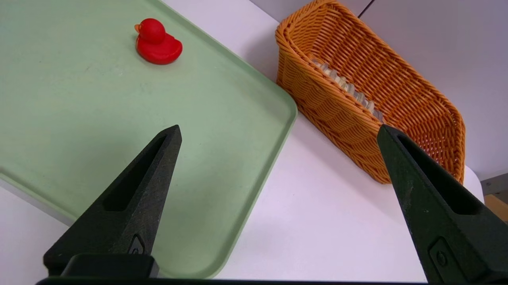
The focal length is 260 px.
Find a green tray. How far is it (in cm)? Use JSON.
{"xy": [90, 100], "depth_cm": 25.0}
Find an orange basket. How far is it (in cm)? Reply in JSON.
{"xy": [323, 34], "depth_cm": 42.3}
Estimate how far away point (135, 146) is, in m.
0.248
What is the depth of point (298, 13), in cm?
32.7
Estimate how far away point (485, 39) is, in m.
0.358
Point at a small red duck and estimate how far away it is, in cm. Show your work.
Position in the image: (159, 48)
Edges: (142, 56), (165, 32)
Span in the image = sqrt((165 - 142)^2 + (56 - 32)^2) = 33 px
Actual span ≈ 3.8 cm
Depth = focal length * actual span / span in the image = 260 * 3.8 / 33 = 29.9 cm
